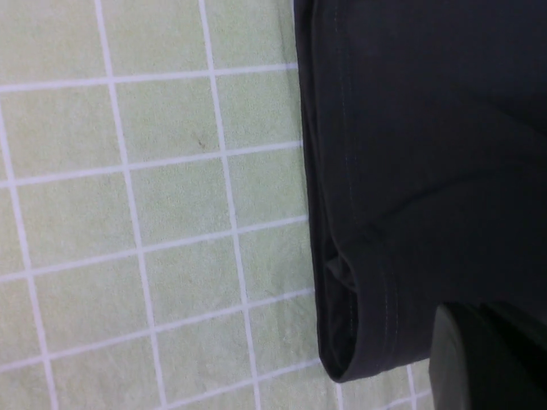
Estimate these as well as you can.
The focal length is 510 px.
<question>Tell me the distance between the camera and the spot at pixel <441, 110>.</question>
<answer>I'd say 29.9 centimetres.</answer>
<question>The spot at pixel <129, 118> — depth?</question>
<answer>23.9 centimetres or so.</answer>
<question>What's farther from the viewpoint: the spot at pixel <50, 161> or the spot at pixel <310, 172>?</question>
<answer>That's the spot at pixel <310, 172>.</answer>
<question>Can you estimate how far the spot at pixel <310, 172> is from the spot at pixel <50, 161>?</question>
<answer>It comes to 12.5 centimetres.</answer>
